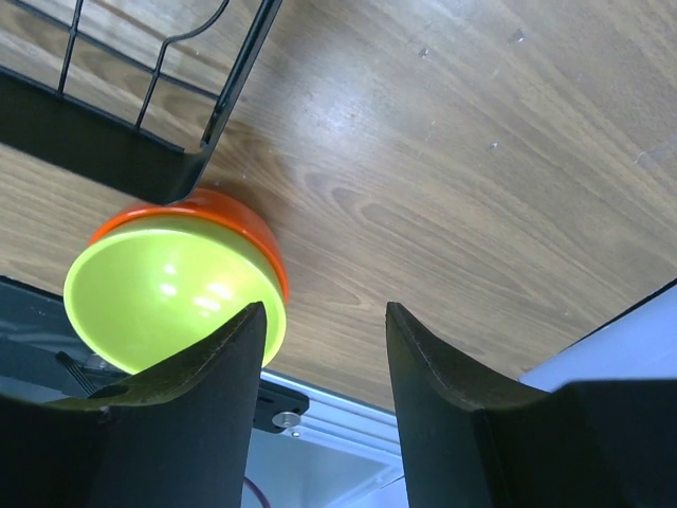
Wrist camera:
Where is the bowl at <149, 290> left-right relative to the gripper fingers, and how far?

4.3 inches to the left.

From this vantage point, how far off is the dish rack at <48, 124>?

7.1 inches.

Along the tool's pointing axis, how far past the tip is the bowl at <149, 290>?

2.5 inches.

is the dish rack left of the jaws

Yep.

